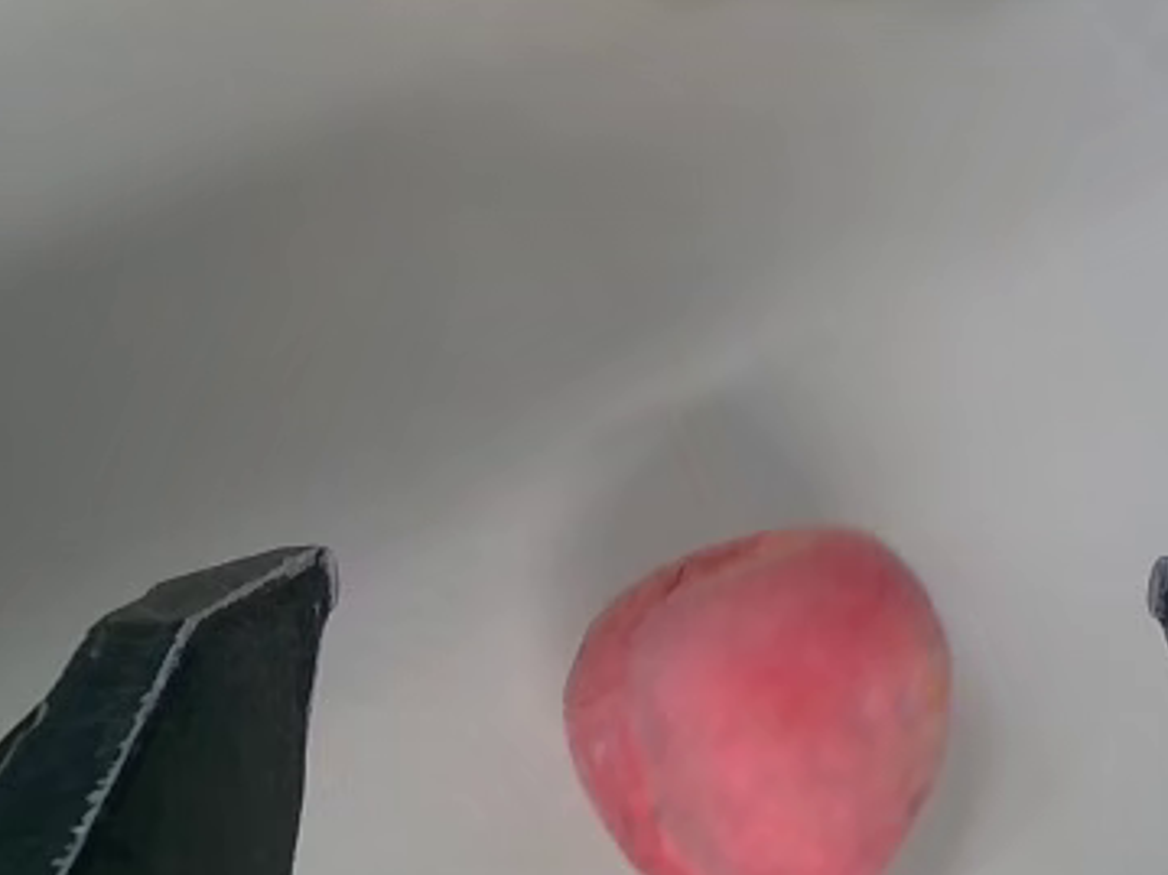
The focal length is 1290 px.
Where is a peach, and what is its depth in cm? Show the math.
Location: (756, 697)
Opposite edges: (567, 726), (945, 726)
Size in pixels = 945 - 567 = 378 px
Actual size ~ 5.5 cm
Distance from the camera = focal length * actual size / size in pixels = 1290 * 5.5 / 378 = 18.8 cm
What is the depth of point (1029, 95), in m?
0.283
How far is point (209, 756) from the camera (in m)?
0.074
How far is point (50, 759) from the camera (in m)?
0.066
